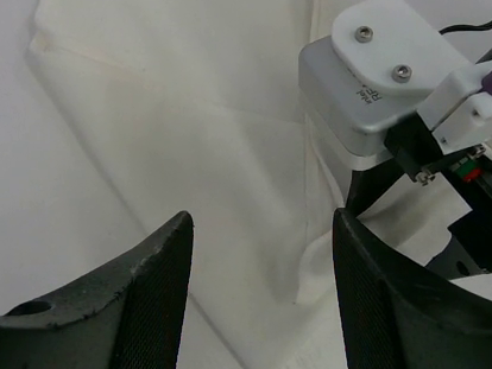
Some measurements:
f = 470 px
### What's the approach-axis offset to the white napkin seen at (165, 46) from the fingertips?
19.5 cm.

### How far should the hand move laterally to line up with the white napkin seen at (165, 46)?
6.7 cm left.

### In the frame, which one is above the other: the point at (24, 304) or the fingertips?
The fingertips.

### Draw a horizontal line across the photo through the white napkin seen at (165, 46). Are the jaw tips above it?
No.

